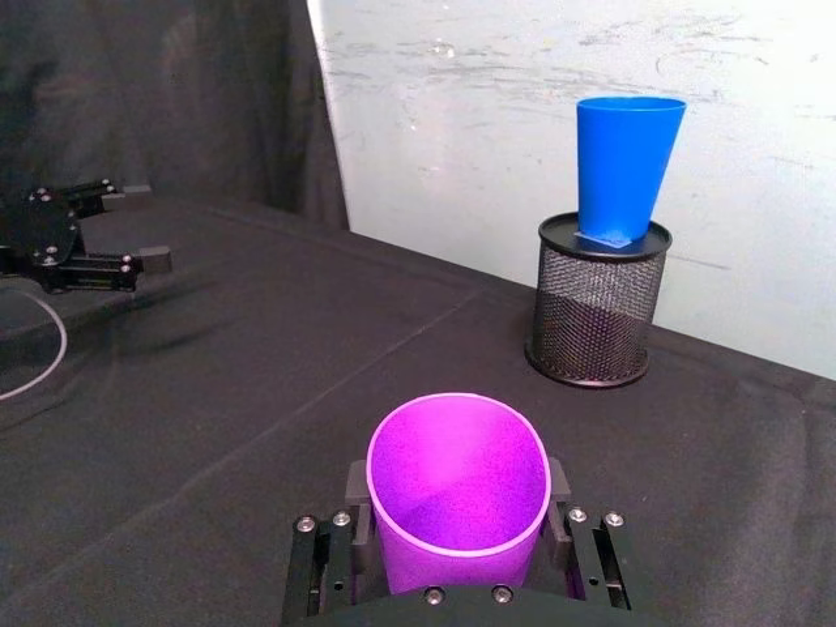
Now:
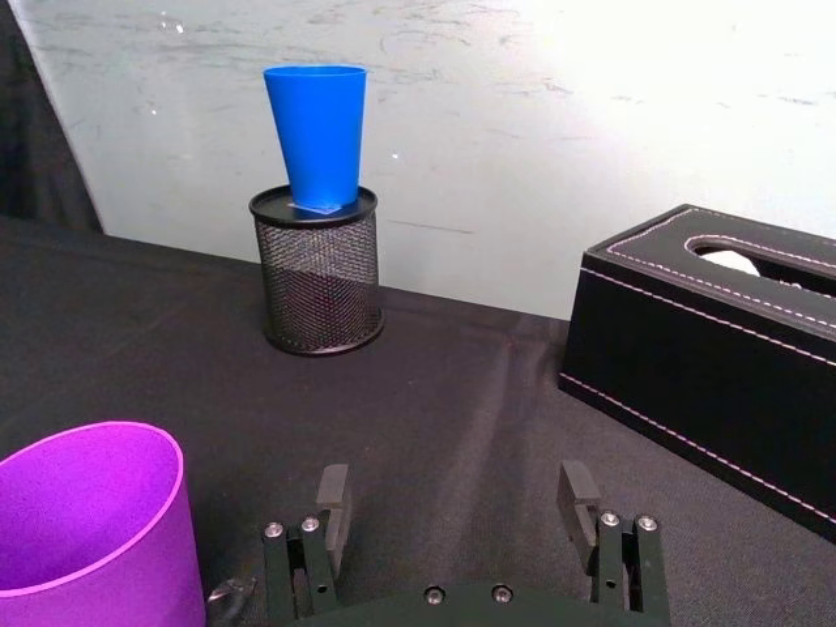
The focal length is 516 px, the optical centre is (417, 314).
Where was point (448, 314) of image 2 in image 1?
[722, 364]
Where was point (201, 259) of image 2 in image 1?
[458, 271]
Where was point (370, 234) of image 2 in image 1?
[656, 274]
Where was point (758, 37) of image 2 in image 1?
out of view
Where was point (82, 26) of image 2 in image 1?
[367, 53]
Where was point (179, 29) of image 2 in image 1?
[450, 53]
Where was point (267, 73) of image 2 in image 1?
[580, 105]
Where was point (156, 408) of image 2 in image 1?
hidden
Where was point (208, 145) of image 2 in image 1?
[457, 159]
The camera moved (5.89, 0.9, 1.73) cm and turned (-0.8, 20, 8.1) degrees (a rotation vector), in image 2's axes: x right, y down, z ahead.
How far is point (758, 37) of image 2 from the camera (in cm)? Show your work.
Match in image 1: out of view, so can't triangulate
Estimated depth ≈ 47.1 cm
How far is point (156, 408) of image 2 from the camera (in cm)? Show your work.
Match in image 1: hidden, so can't triangulate
Estimated depth ≈ 30.8 cm
